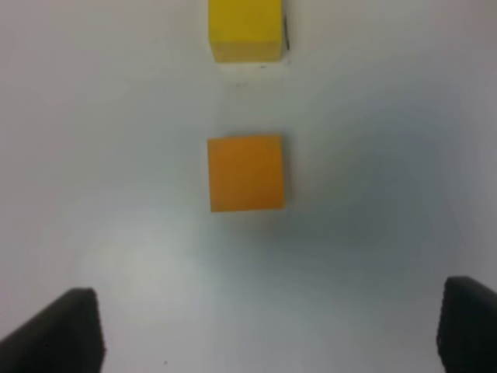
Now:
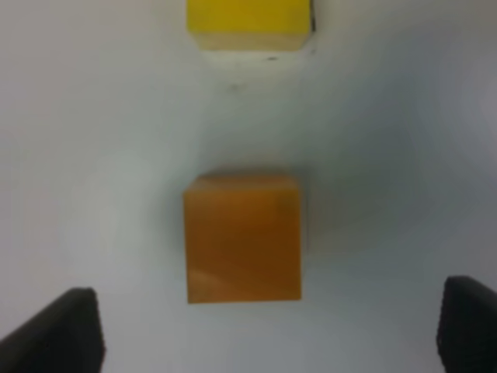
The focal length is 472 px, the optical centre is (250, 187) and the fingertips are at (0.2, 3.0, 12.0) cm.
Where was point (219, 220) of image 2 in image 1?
[231, 157]
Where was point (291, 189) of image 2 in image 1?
[277, 135]
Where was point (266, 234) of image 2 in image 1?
[261, 165]
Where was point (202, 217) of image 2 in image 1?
[220, 155]
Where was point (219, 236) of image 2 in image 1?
[231, 168]
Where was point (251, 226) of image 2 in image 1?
[251, 160]
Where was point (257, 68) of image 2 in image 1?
[253, 73]
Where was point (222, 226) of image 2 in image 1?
[233, 161]
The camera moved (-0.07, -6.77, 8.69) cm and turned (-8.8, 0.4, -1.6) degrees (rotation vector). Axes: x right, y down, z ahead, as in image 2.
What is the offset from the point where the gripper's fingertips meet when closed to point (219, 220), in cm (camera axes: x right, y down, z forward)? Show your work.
In image 1: (231, 157)
Lens distortion: small
Without the rotation = (231, 157) rotated by (8.8, -0.4, 1.6) degrees = (229, 82)
Disparity in y = 82 − 220 = -138 px
Pixels from centre = 82 − 187 = -105 px
Depth = (focal length × move down − pixels from centre × move ahead) / disparity = (472 × (-6.77) − (-105) × 8.69) / (-138) = (-3195.44 − (-912.45)) / (-138) = -2282.99 / (-138) = 16.5 cm
Right of the camera = (x − centre x) × depth / focal length = (219 − 250) × 16.5 / 472 = -1.1 cm
Down from the camera = (y − centre y) × depth / focal length = (220 − 187) × 16.5 / 472 = 1.2 cm
Offset = (right, down, depth) − fingertips = (-1.1, 1.2, 16.5) − (0.2, 3.0, 12.0) = (-1.3, -1.8, 4.5) cm
Between the fingers? no
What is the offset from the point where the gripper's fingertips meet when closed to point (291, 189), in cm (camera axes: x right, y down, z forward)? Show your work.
In image 1: (277, 135)
Lens distortion: small
Without the rotation = (277, 135) rotated by (8.8, -0.4, 1.6) degrees = (277, 61)
Disparity in y = 61 − 189 = -128 px
Pixels from centre = 61 − 187 = -126 px
Depth = (focal length × move down − pixels from centre × move ahead) / disparity = (472 × (-6.77) − (-126) × 8.69) / (-128) = (-3195.44 − (-1094.94)) / (-128) = -2100.5 / (-128) = 16.4 cm
Right of the camera = (x − centre x) × depth / focal length = (291 − 250) × 16.4 / 472 = 1.4 cm
Down from the camera = (y − centre y) × depth / focal length = (189 − 187) × 16.4 / 472 = 0.1 cm
Offset = (right, down, depth) − fingertips = (1.4, 0.1, 16.4) − (0.2, 3.0, 12.0) = (1.2, -2.9, 4.4) cm
Between the fingers? no
